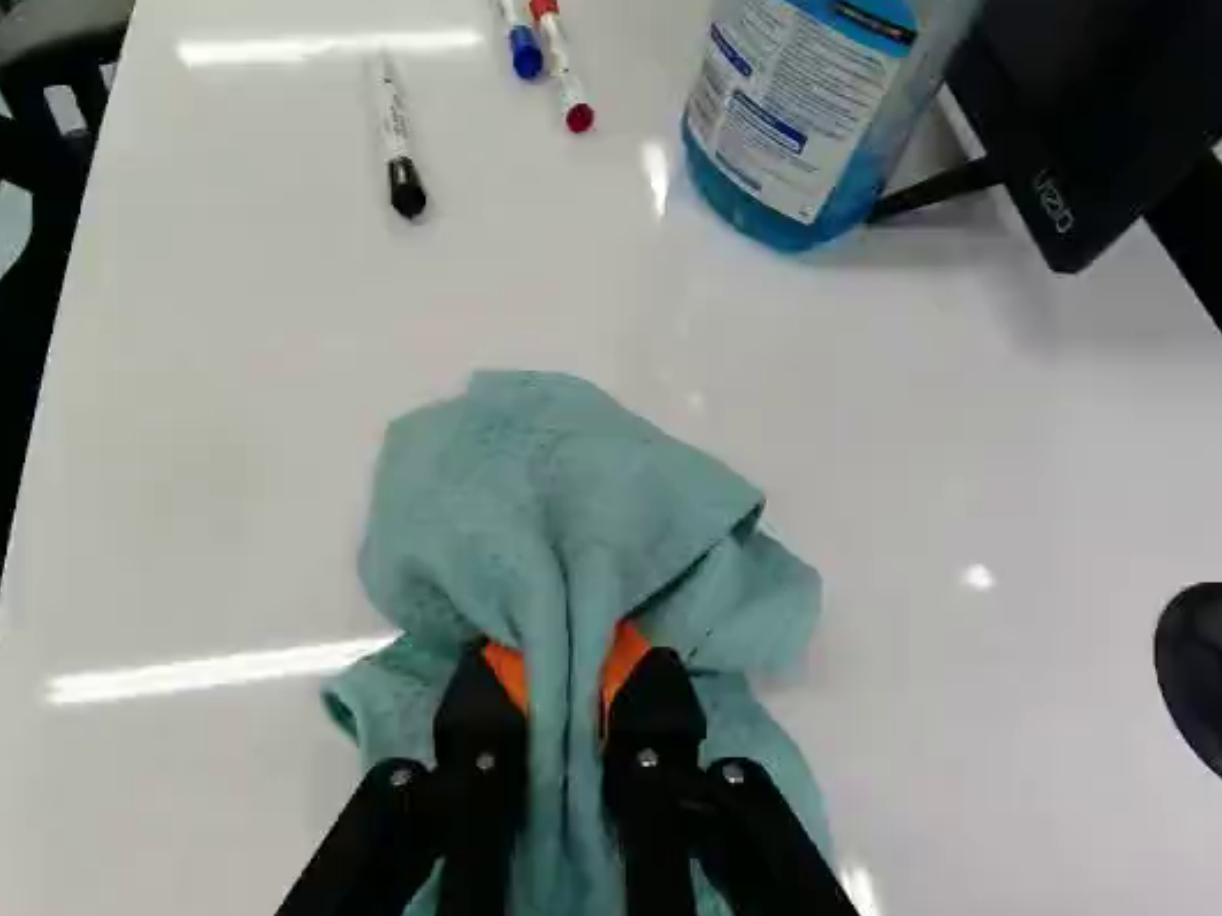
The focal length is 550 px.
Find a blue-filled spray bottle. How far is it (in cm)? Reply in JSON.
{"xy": [825, 56], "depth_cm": 21.5}
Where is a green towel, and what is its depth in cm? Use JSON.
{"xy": [537, 516], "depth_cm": 16.0}
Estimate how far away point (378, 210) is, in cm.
29.6
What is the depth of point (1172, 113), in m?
0.186
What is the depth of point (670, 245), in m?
0.293
